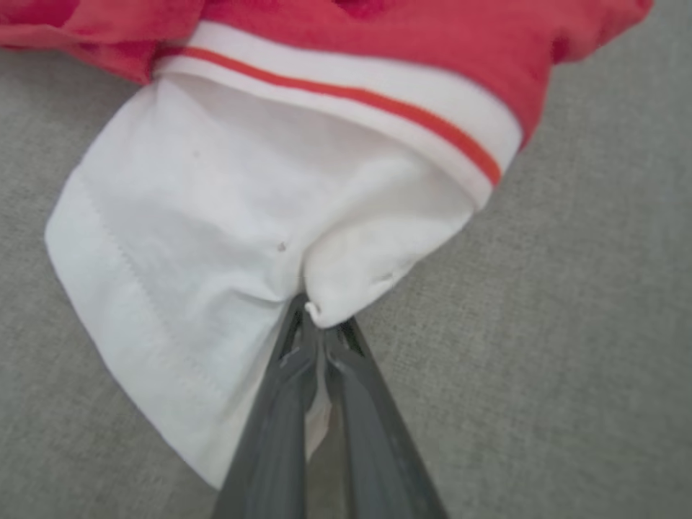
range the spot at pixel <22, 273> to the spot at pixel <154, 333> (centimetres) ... 5.2
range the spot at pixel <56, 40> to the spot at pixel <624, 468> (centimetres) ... 19.9
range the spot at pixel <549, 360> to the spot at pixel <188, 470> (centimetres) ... 9.9
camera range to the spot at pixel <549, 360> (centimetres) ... 10.2
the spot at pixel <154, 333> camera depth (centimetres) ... 8.8
